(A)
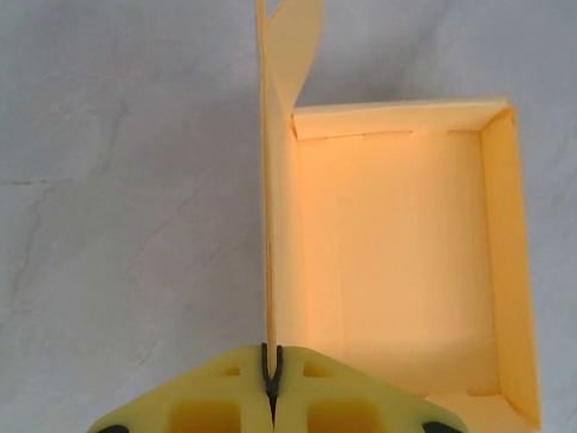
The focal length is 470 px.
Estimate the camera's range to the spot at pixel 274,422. 64 mm
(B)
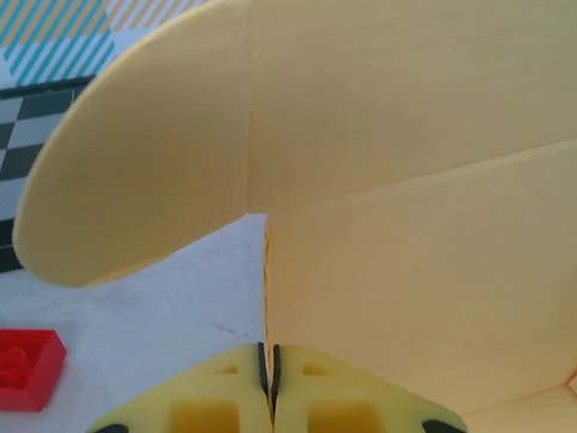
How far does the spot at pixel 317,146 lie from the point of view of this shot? 72 mm
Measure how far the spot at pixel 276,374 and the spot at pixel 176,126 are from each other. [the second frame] 43 mm
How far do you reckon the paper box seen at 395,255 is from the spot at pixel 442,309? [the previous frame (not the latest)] 37 mm
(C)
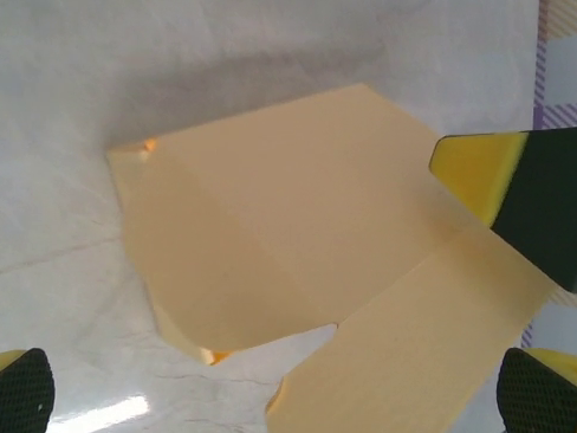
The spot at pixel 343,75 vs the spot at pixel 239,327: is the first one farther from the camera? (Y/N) Y
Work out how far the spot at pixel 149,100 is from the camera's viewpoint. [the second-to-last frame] 59 mm
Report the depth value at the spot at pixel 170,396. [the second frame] 70 mm
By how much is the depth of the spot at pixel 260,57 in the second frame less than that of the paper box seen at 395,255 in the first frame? 194 mm
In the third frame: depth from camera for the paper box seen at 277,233 166 mm
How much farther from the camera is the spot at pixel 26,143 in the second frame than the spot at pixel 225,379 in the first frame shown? 237 mm
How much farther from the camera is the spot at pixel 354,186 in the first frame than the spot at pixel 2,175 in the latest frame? 73 mm
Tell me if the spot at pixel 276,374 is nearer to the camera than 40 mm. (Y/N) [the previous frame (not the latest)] N
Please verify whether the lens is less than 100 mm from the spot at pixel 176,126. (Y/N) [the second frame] Y
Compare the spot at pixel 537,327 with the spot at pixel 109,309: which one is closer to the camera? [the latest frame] The spot at pixel 109,309
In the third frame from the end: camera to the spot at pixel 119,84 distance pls 255 mm
